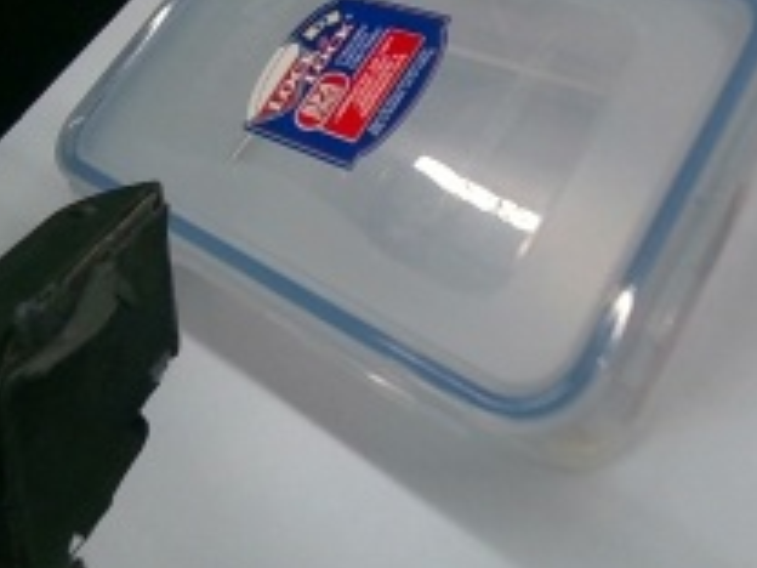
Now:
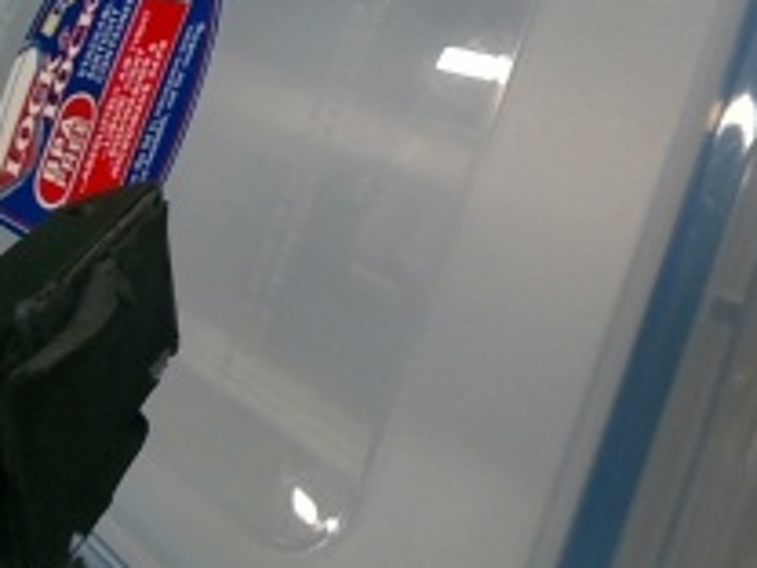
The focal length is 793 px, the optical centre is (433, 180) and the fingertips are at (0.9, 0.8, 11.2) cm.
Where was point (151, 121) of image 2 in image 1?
[393, 92]
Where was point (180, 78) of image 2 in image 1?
[415, 74]
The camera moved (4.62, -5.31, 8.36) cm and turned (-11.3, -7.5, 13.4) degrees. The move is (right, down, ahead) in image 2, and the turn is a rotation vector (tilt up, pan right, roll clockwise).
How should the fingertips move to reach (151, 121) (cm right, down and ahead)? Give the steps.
Match in image 1: (393, 92)
Lens distortion: small
Without the rotation = (393, 92) rotated by (11.3, 7.5, -13.4) degrees = (458, -71)
Disparity in x = 458 - 151 = 307 px
Pixels from centre = 458 - 433 = 25 px
Depth = (focal length × move right - pixels from centre × move ahead) / disparity = (793 × 4.62 - 25 × 8.36) / 307 = (3663.66 - 209) / 307 = 3454.66 / 307 = 11.3 cm
Right of the camera = (x - centre x) × depth / focal length = (151 - 433) × 11.3 / 793 = -4.0 cm
Down from the camera = (y - centre y) × depth / focal length = (121 - 180) × 11.3 / 793 = -0.8 cm
Offset = (right, down, depth) - fingertips = (-4.0, -0.8, 11.3) - (0.9, 0.8, 11.2) = (-4.9, -1.6, 0.1) cm
Would closing now pinch that exact spot? maybe
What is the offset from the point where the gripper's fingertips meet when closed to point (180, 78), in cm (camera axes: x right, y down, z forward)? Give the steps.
Match in image 1: (415, 74)
Lens distortion: small
Without the rotation = (415, 74) rotated by (11.3, 7.5, -13.4) degrees = (476, -96)
Disparity in x = 476 - 180 = 296 px
Pixels from centre = 476 - 433 = 43 px
Depth = (focal length × move right - pixels from centre × move ahead) / disparity = (793 × 4.62 - 43 × 8.36) / 296 = (3663.66 - 359.48) / 296 = 3304.18 / 296 = 11.2 cm
Right of the camera = (x - centre x) × depth / focal length = (180 - 433) × 11.2 / 793 = -3.6 cm
Down from the camera = (y - centre y) × depth / focal length = (78 - 180) × 11.2 / 793 = -1.4 cm
Offset = (right, down, depth) - fingertips = (-3.6, -1.4, 11.2) - (0.9, 0.8, 11.2) = (-4.5, -2.2, 0.0) cm
Would closing now pinch that exact spot? no
